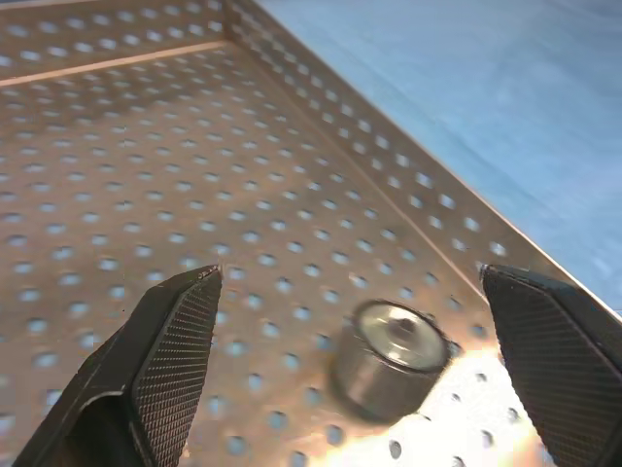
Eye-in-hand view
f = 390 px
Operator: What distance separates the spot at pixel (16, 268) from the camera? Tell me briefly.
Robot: Looks like 16.8 cm.
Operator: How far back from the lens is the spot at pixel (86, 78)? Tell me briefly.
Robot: Close to 25.3 cm.
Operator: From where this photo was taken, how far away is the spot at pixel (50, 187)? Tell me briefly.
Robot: It's 19.9 cm away.
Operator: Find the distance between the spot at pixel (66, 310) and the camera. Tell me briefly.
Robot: 15.9 cm from the camera.
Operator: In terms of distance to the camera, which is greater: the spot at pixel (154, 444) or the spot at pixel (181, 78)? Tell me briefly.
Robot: It's the spot at pixel (181, 78).
